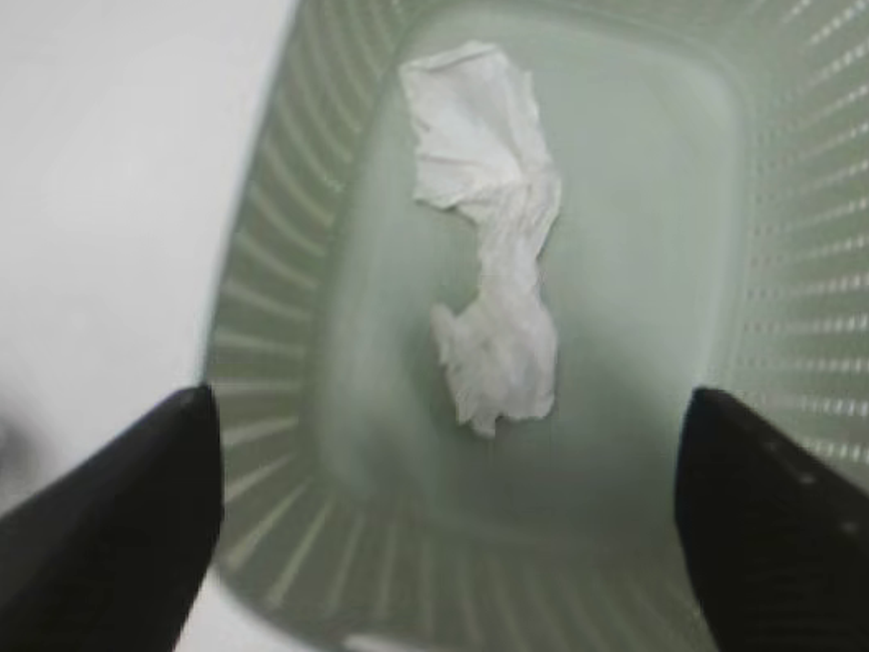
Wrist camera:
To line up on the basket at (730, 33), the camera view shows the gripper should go up.
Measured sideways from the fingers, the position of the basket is 9.4 centimetres right.
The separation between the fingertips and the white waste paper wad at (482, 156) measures 14.9 centimetres.
